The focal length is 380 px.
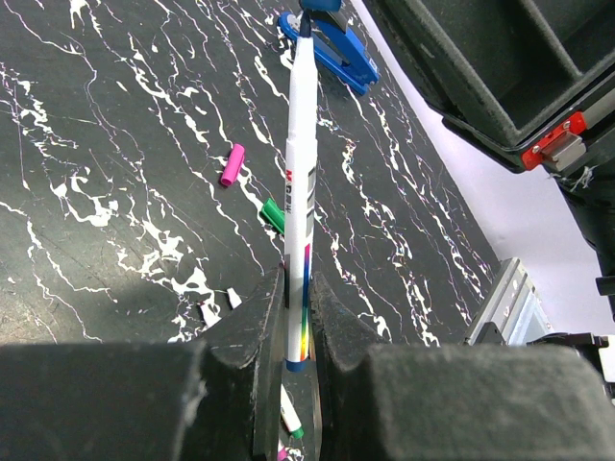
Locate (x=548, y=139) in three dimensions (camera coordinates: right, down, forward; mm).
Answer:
(73, -27, 110)

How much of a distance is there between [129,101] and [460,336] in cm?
46.4

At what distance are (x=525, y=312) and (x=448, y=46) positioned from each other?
65.4 cm

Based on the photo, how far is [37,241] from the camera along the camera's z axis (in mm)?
235

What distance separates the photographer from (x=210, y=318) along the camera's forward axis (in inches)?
11.16

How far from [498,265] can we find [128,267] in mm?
584

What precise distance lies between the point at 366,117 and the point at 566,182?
15.52 inches

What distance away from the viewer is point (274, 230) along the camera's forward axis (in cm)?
35.5

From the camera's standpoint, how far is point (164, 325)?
0.872 feet

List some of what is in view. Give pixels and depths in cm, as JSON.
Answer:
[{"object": "white pen", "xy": [299, 163], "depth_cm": 11.8}, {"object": "green cap", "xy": [275, 214], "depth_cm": 35.2}, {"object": "magenta cap", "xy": [232, 164], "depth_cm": 33.9}]

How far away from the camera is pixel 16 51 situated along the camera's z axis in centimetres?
26.5

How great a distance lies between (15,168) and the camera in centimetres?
24.1

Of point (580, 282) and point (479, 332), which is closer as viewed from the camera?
point (479, 332)

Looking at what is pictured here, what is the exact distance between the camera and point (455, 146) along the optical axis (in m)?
0.64

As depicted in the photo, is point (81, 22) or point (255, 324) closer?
point (255, 324)

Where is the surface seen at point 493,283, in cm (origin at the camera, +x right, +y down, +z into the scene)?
(30.8, 8.2, 60.0)

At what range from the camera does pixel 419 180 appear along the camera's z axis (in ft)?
1.83

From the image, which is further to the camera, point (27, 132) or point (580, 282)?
point (580, 282)
